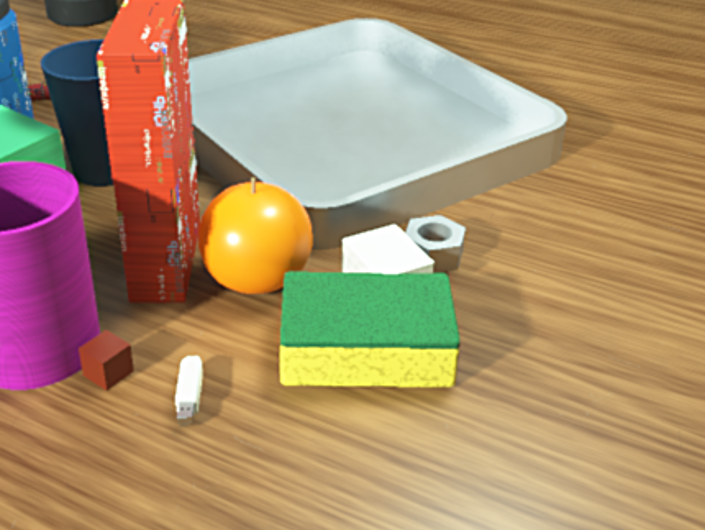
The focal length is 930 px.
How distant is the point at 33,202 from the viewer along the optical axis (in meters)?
0.55

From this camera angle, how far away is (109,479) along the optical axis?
19.02 inches

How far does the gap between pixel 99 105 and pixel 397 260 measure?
253 millimetres

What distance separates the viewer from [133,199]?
555 mm

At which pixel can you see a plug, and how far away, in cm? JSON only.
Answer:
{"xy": [189, 389], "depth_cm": 52.0}

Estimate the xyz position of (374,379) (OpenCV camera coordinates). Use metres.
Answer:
(0.013, 0.066, 0.541)

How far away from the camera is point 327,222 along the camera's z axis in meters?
0.64

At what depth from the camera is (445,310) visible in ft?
1.80

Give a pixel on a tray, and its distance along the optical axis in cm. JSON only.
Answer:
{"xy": [366, 125], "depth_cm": 80.7}

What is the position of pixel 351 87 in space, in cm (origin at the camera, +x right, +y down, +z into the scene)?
(-0.1, -16.7, 86.9)

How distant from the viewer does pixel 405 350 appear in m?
0.53

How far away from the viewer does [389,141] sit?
2.570 ft

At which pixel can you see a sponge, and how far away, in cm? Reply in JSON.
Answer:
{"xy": [368, 330], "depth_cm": 53.2}

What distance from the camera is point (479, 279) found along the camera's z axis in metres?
0.63

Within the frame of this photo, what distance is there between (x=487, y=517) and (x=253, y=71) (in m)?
0.54
